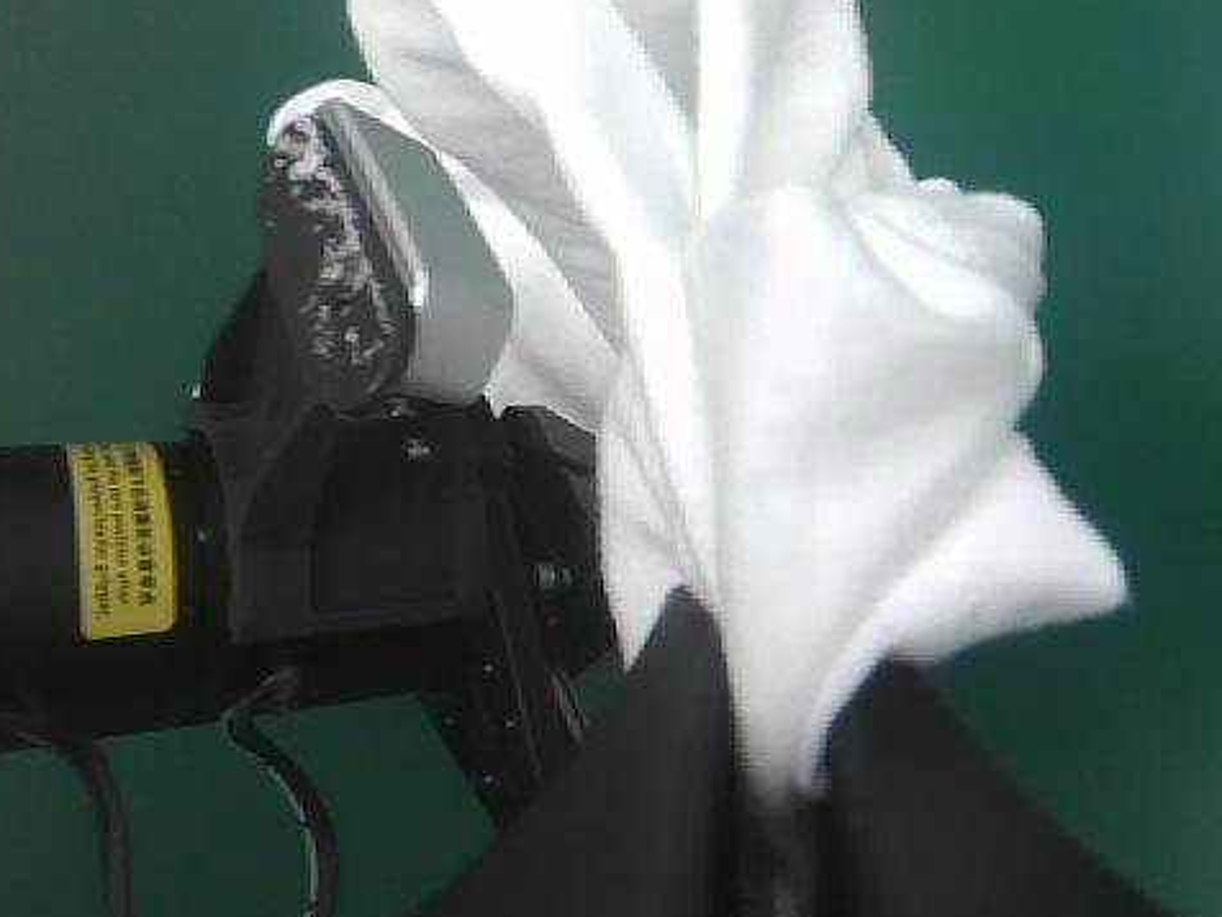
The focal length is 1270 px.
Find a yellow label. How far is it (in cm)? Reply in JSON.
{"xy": [116, 535], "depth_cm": 24.1}
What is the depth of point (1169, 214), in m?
0.295
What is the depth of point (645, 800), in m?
0.081
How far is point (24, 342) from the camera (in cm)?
58.3
